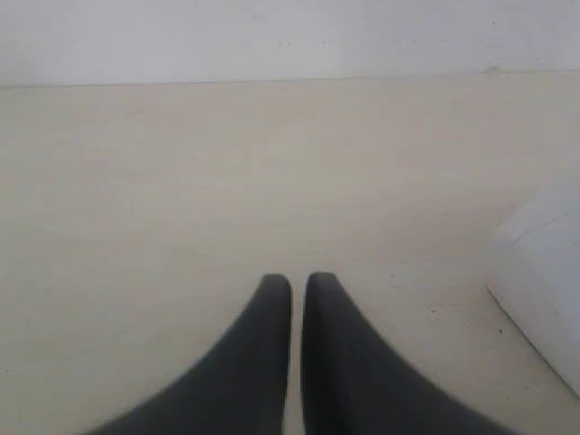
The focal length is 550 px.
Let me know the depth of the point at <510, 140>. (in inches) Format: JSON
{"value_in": 20.4}

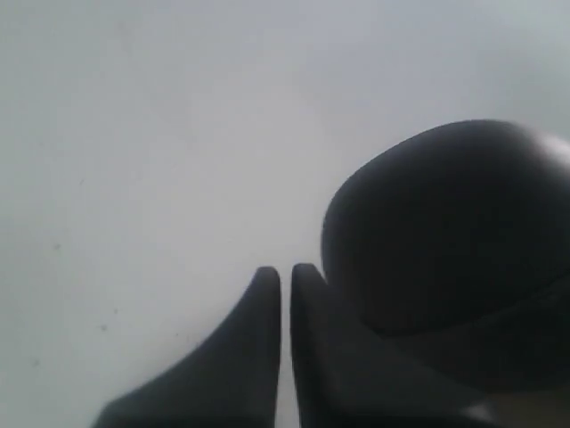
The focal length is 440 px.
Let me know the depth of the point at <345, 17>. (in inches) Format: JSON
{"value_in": 27.6}

